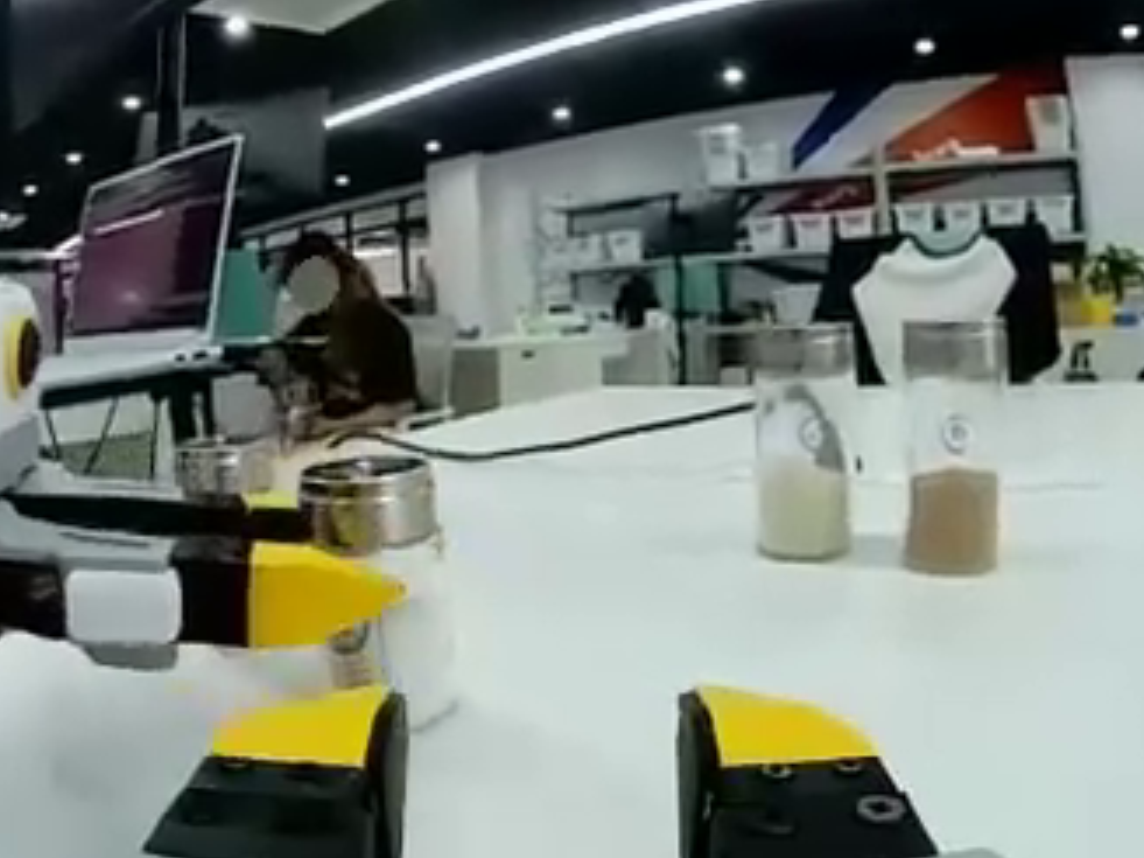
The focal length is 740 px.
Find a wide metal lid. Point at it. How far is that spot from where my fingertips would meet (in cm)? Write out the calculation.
Where the fingertips would meet: pixel (603, 665), depth ≈ 12.8 cm
Wide metal lid: pixel (365, 506), depth ≈ 22.8 cm
Forward = object depth - fingertip depth = 22.8 - 12.8 = 10.0 cm
Right of the fingertips ≈ -6.8 cm
Down from the fingertips ≈ -1.0 cm
Distance = √(forward² + right² + down²) = √(10.0² + (-6.8)² + (-1.0)²) = 12.1 cm
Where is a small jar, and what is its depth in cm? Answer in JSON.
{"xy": [802, 365], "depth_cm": 35.0}
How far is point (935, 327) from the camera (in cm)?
31.6
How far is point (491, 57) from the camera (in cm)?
438.1
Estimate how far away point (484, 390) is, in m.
3.832
